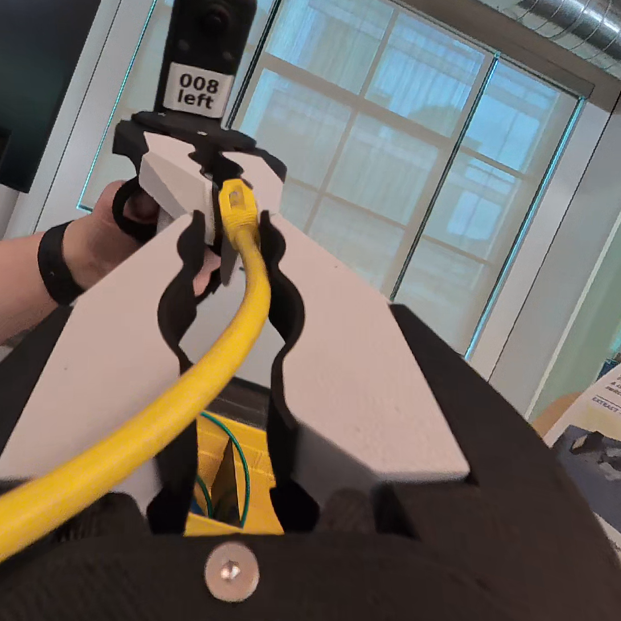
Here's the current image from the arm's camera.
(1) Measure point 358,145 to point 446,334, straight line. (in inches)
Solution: Approx. 60.7 inches.
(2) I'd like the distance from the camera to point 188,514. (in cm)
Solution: Approx. 43.1 centimetres.
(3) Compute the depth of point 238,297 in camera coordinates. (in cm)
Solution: Approx. 307.5 centimetres.
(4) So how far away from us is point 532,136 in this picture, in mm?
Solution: Approx. 3468 millimetres.
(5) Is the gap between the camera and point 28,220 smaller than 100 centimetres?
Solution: No.
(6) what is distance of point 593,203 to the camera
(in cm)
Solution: Approx. 339.2 centimetres.
